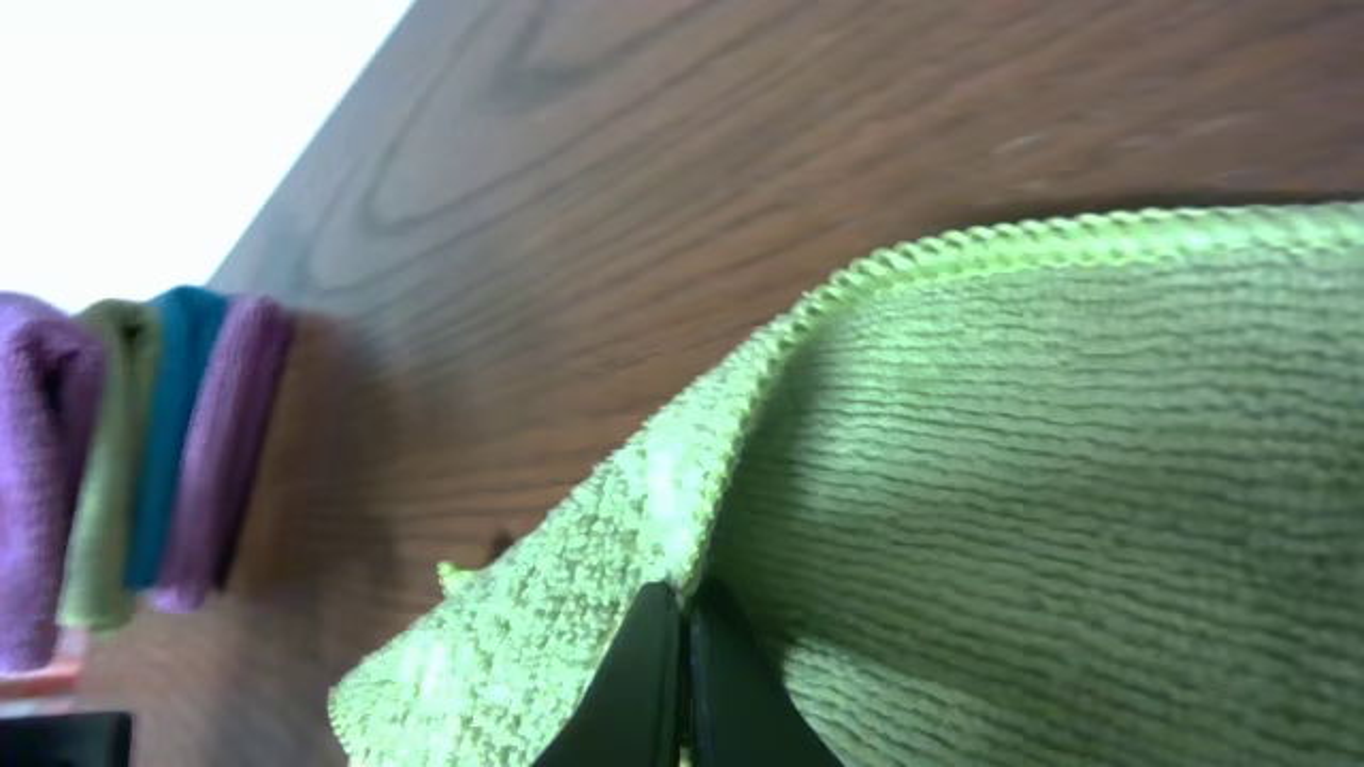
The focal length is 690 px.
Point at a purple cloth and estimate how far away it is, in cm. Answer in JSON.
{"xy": [229, 422], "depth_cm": 30.6}
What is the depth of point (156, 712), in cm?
36.1
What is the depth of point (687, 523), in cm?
9.3
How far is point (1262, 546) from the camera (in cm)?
5.8
